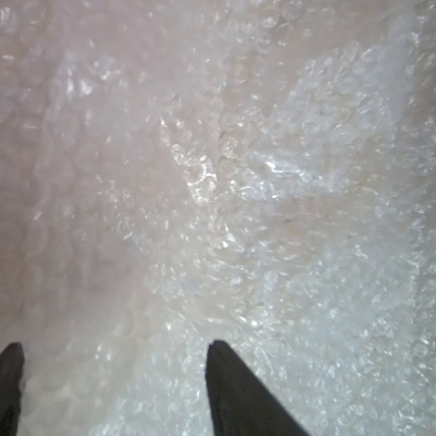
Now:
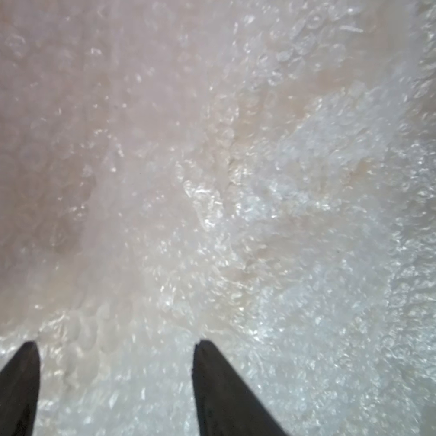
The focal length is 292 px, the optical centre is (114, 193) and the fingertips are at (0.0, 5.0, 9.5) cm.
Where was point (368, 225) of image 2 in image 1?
[381, 208]
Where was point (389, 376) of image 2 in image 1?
[426, 391]
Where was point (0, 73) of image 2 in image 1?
out of view
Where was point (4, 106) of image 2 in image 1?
out of view
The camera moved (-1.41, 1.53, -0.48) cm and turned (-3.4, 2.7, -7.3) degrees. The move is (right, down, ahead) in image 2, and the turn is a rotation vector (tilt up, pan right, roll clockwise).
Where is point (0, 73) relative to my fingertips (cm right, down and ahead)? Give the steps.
In image 1: out of view, so can't triangulate
Depth: about 10.2 cm
Right of the camera: about -4.0 cm
Down from the camera: about -3.9 cm
From the fingertips = (right, down, depth) - fingertips = (-4.0, -3.9, 10.2) - (0.0, 5.0, 9.5) = (-4.0, -8.9, 0.7) cm
Would closing now pinch that exact spot? no
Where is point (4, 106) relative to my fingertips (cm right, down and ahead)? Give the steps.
In image 1: out of view, so can't triangulate
Depth: about 10.3 cm
Right of the camera: about -3.9 cm
Down from the camera: about -2.9 cm
From the fingertips = (right, down, depth) - fingertips = (-3.9, -2.9, 10.3) - (0.0, 5.0, 9.5) = (-3.9, -7.9, 0.8) cm
Would closing now pinch that exact spot? no
